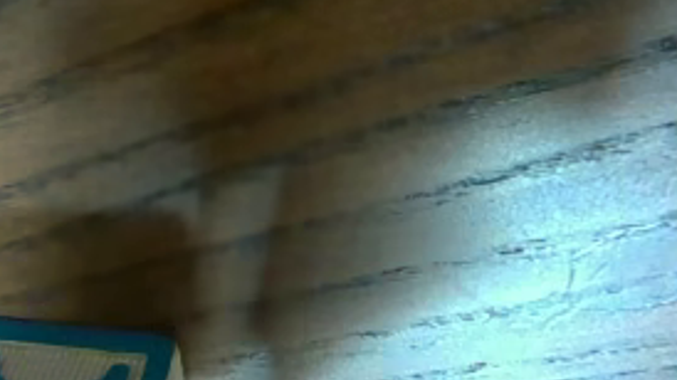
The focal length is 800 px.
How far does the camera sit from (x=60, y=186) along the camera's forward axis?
87 millimetres

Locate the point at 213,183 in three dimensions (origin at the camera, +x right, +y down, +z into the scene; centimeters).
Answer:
(-1.4, -0.1, 8.6)

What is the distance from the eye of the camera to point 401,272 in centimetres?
9.2

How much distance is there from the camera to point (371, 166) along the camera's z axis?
84mm

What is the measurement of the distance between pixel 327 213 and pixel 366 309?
14mm

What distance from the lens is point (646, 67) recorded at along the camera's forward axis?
0.076 meters

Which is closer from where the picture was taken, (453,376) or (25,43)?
(25,43)

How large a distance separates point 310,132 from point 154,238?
23 millimetres

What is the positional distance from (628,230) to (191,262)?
4.7 cm

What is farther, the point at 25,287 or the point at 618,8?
the point at 25,287

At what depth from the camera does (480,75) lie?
0.253 ft

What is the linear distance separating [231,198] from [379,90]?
2.1 centimetres

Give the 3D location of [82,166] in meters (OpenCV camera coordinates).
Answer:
(-0.028, -0.003, 0.085)

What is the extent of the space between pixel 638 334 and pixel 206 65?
0.056 m

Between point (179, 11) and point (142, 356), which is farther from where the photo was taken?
point (142, 356)

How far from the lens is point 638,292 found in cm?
9.1

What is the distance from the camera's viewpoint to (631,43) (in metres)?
0.075

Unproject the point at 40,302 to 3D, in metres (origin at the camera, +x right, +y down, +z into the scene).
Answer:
(-0.038, 0.014, 0.098)

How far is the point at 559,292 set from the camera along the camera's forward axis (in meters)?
0.092

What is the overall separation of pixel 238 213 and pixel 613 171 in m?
0.038

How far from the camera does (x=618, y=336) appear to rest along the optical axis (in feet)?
0.312
